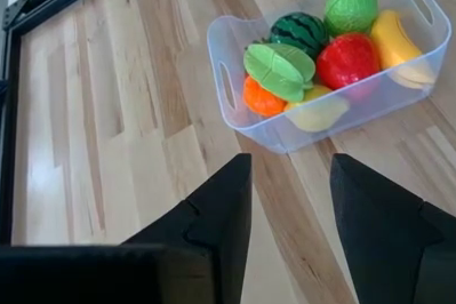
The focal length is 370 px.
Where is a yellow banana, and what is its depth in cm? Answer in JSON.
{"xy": [398, 44], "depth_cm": 32.8}
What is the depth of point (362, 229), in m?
0.082
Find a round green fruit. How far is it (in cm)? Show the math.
Position in the image: (351, 7)
Edge pixels: (325, 9), (378, 2)
Span in the image = sqrt((378 - 325)^2 + (9 - 2)^2) = 53 px
Physical span: about 5.0 cm
Distance from the camera = focal length * physical span / span in the image = 370 * 5.0 / 53 = 34.9 cm
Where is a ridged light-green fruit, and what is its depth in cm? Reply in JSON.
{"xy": [280, 69], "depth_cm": 31.9}
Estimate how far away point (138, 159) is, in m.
0.434
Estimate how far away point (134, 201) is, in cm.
40.9
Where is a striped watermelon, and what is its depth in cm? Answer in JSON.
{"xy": [298, 30], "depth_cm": 34.9}
